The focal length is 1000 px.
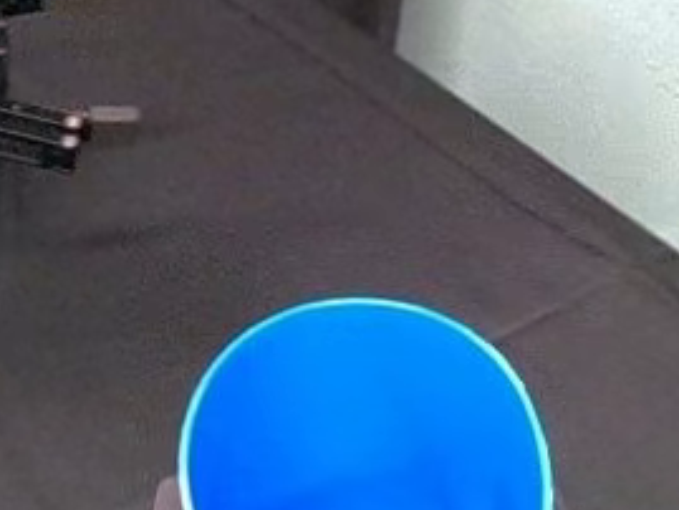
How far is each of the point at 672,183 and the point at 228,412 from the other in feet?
2.46

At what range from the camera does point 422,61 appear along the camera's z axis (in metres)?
1.09

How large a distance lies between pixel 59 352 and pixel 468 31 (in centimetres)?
69.3

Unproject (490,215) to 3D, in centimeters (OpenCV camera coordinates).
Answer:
(8.2, -2.2, 54.6)

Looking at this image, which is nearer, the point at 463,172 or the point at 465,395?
the point at 465,395

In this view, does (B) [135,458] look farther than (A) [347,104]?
No

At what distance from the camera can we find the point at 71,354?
0.44 m

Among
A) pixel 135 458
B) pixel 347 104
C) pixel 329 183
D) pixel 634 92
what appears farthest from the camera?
pixel 634 92

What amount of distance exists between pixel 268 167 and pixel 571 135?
18.18 inches

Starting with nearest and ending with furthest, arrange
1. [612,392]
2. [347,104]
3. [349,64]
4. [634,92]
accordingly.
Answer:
[612,392] < [347,104] < [349,64] < [634,92]

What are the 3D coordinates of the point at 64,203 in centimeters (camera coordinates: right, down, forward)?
(-14.6, -2.8, 52.1)

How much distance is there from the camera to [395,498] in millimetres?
194

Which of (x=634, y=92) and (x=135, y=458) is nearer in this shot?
(x=135, y=458)

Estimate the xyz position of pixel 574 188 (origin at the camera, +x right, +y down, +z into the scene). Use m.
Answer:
(0.134, -0.039, 0.575)

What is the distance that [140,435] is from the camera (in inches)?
16.01

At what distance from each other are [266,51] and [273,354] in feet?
1.70

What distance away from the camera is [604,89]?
89.0 centimetres

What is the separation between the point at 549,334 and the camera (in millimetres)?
477

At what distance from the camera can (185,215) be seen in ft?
1.71

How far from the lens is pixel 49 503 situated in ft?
1.23

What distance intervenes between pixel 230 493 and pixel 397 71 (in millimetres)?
513

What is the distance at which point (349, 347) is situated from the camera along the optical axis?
181 millimetres
